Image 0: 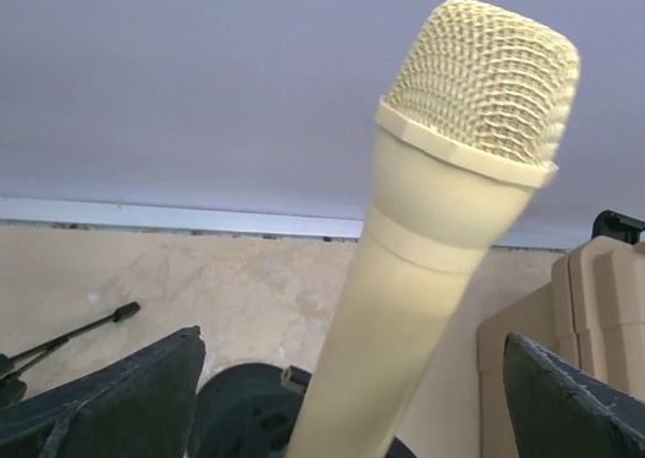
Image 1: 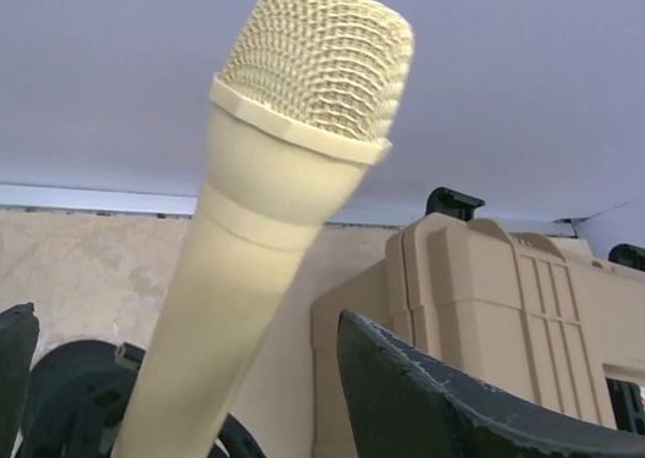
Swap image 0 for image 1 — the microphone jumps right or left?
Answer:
left
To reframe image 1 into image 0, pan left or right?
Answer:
left
